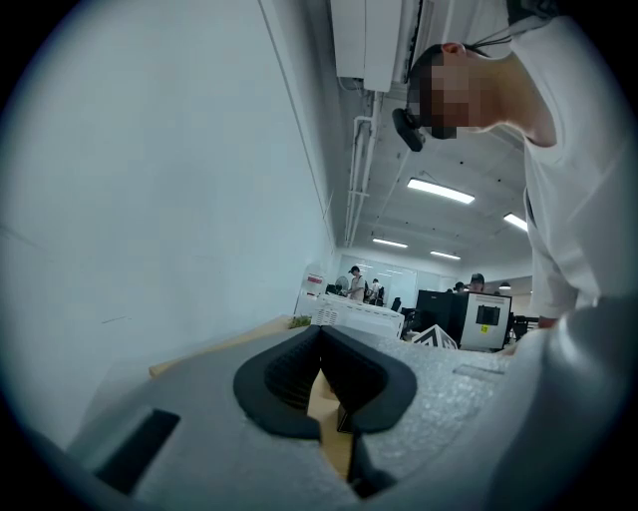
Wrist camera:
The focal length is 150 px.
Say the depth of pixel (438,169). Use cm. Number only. 233
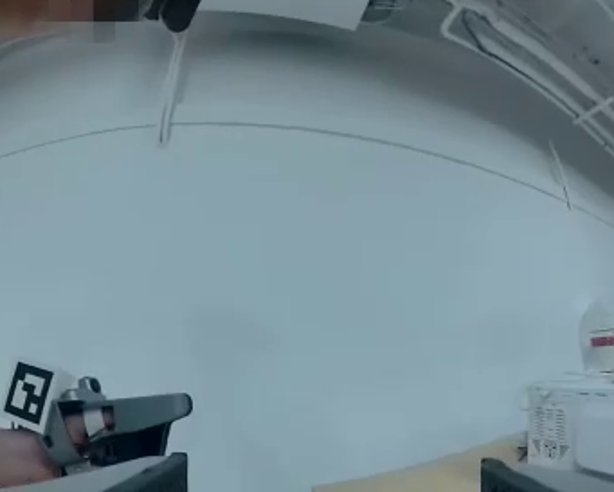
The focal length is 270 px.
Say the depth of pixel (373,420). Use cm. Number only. 82
